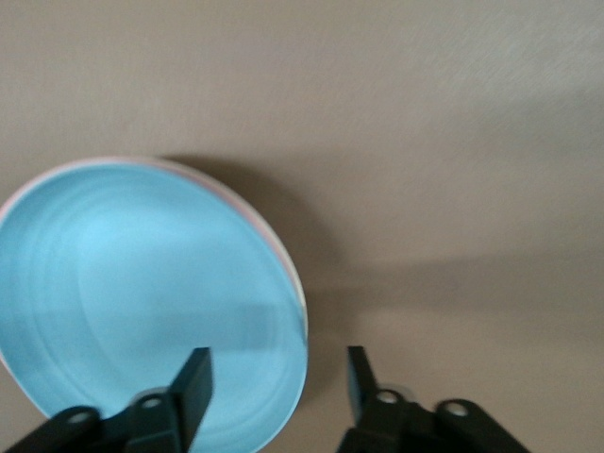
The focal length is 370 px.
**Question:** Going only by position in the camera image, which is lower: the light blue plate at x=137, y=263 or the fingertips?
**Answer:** The fingertips are lower in the camera image.

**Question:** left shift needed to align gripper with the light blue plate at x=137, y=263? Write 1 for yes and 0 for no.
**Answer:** 1

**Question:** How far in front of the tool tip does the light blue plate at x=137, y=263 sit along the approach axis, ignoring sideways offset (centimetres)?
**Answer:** 7.1cm ahead.

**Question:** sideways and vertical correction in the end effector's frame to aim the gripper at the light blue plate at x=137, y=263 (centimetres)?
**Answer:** It's 9.4cm to the left and 2.9cm up.

